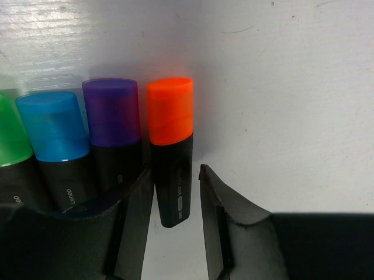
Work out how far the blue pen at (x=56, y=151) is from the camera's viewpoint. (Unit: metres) 0.113 metres
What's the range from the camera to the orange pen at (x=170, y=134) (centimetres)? 12.3 centimetres
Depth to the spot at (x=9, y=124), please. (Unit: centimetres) 10.6 centimetres
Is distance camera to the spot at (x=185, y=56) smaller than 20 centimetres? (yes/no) yes
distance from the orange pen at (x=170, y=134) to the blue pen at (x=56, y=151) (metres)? 0.058 metres
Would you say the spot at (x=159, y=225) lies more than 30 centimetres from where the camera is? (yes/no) no
